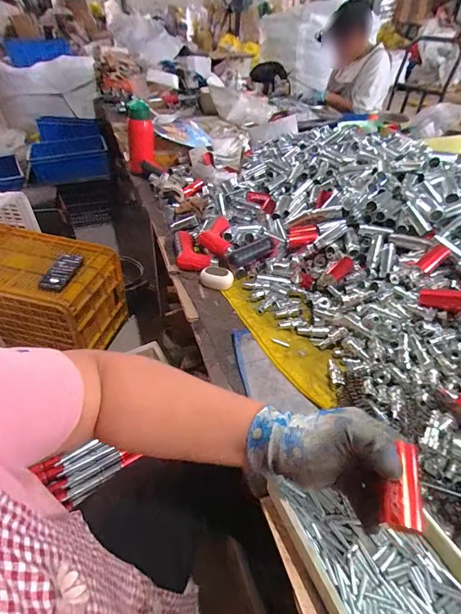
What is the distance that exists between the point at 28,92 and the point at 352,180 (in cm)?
209.2

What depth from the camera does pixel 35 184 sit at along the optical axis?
166.1 centimetres

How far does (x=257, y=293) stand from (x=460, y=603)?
47.8 centimetres

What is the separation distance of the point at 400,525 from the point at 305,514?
14.0 centimetres

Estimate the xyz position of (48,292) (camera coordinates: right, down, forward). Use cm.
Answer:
(-52.5, -4.2, 96.7)

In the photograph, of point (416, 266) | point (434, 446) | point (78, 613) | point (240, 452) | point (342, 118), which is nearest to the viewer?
point (78, 613)

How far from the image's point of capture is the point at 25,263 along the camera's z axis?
1055 millimetres

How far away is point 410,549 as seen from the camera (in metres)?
0.339

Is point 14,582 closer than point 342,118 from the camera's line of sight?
Yes

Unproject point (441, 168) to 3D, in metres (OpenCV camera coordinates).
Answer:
(0.455, -0.299, 0.720)

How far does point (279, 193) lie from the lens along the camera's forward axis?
861 mm

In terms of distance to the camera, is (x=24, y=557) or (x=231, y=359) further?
(x=231, y=359)

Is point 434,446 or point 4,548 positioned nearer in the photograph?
point 4,548

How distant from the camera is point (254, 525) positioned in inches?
32.40

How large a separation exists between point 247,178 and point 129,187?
1.247 meters

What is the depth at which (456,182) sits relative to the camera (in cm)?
67.3

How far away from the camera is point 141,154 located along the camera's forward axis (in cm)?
112.1

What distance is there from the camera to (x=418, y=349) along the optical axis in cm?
48.5

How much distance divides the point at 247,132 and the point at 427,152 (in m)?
0.615

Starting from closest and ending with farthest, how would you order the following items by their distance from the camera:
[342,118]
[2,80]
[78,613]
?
[78,613] < [342,118] < [2,80]

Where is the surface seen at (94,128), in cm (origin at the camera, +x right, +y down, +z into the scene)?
(-70.0, -92.1, 172.4)

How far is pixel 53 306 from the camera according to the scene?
960 millimetres

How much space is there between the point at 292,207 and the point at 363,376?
1.557 ft
